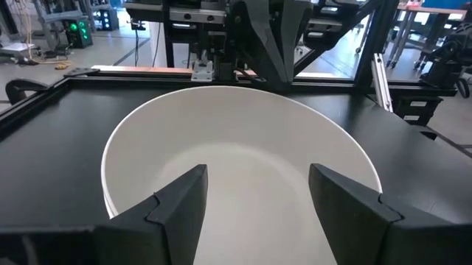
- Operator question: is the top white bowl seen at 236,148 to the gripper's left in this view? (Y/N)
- Y
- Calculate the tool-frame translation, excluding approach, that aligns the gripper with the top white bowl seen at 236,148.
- left by 1.2 cm, down by 3.2 cm
